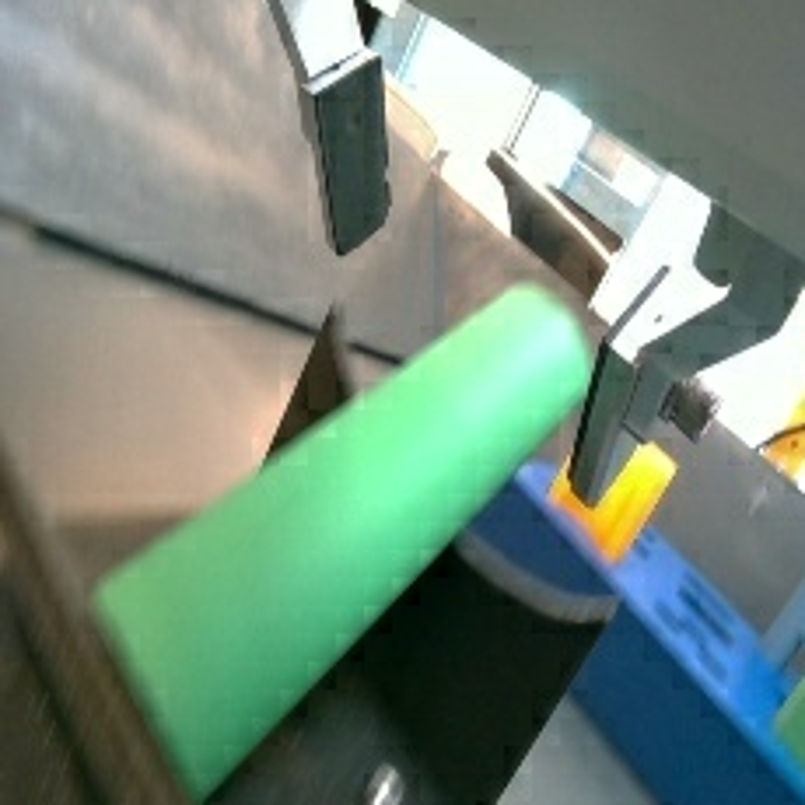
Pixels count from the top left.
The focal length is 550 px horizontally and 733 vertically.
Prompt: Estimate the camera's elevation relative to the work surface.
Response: The lens's height over the work surface is 11.5 cm.

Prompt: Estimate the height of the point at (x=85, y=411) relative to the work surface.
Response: Relative to the work surface, the height of the point at (x=85, y=411) is 0.0 cm.

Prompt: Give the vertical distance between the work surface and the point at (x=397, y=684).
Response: Relative to the work surface, the height of the point at (x=397, y=684) is 1.7 cm.

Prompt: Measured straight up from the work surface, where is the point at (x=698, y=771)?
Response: The point at (x=698, y=771) is 2.4 cm above the work surface.

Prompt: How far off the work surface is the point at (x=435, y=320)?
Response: Relative to the work surface, the height of the point at (x=435, y=320) is 3.7 cm.

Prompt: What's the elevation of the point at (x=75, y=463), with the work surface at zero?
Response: Measured up from the work surface, the point at (x=75, y=463) is at 0.0 cm.

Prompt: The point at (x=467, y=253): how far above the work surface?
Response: The point at (x=467, y=253) is 10.3 cm above the work surface.

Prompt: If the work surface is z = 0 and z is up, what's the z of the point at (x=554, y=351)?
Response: The point at (x=554, y=351) is 10.8 cm above the work surface.

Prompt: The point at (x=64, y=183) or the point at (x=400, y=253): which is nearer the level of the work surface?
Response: Of the point at (x=64, y=183) and the point at (x=400, y=253), the point at (x=64, y=183) is lower.

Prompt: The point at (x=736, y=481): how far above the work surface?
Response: Relative to the work surface, the height of the point at (x=736, y=481) is 11.4 cm.

